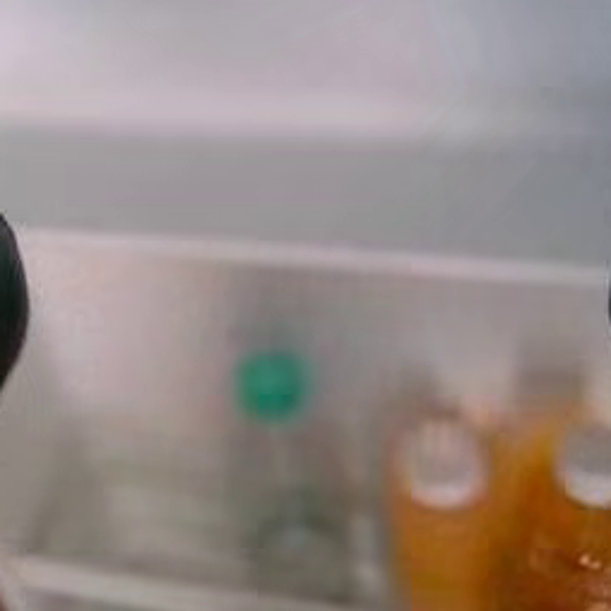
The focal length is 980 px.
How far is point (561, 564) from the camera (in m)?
0.42
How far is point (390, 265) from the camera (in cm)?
31.8
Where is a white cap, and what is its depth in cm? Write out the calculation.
Location: (597, 460)
Opposite edges: (597, 426), (597, 508)
Apparent span = 508 − 426 = 82 px
Actual span ≈ 3.5 cm
Depth = focal length × actual span / apparent span = 980 × 3.5 / 82 = 41.8 cm
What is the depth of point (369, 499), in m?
0.48
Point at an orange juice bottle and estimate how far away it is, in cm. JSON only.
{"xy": [580, 564], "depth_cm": 41.9}
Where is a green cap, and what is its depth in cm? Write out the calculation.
Location: (270, 381)
Opposite edges: (271, 352), (271, 422)
Apparent span = 422 − 352 = 70 px
Actual span ≈ 3.2 cm
Depth = focal length × actual span / apparent span = 980 × 3.2 / 70 = 44.8 cm
